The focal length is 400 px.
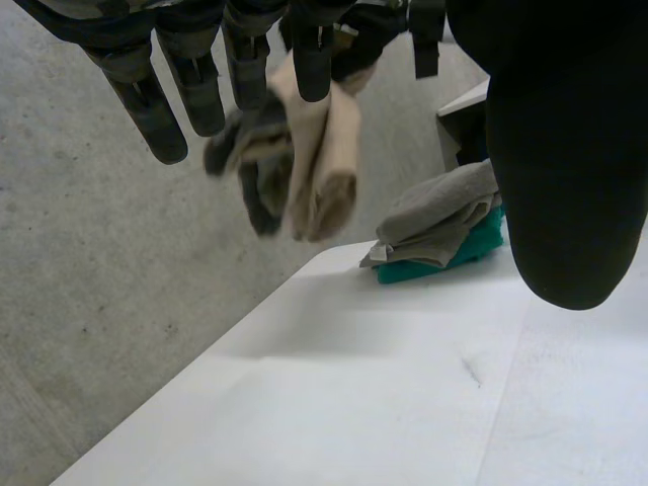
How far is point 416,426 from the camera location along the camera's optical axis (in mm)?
362

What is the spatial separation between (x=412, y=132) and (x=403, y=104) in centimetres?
10.5

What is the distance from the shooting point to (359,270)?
2.553 feet

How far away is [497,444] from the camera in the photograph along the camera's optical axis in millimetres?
313

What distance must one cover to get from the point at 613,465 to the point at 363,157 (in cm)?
105.4

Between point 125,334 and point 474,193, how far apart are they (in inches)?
22.99

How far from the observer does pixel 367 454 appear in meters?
0.36

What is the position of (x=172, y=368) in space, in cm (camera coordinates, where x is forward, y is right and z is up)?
(69.0, -26.6, -21.2)

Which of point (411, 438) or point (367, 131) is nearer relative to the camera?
point (411, 438)

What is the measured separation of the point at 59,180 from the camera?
0.59 meters

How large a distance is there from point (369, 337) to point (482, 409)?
7.95 inches

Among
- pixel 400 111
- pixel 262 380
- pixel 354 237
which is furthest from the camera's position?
pixel 400 111

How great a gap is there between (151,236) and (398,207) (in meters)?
0.43

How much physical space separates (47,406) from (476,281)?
62.3 centimetres

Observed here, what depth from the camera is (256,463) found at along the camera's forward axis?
1.318 ft

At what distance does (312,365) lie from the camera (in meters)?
0.53

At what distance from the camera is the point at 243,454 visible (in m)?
0.42

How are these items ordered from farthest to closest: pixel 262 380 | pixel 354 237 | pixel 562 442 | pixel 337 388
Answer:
pixel 354 237 > pixel 262 380 > pixel 337 388 > pixel 562 442

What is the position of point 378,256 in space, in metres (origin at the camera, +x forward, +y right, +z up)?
(0.675, 0.090, -0.017)

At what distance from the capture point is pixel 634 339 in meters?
0.35

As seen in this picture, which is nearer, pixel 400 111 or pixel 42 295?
pixel 42 295

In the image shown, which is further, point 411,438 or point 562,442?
point 411,438

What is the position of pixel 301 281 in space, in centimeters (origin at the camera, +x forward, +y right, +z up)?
(86.2, -5.1, -7.7)
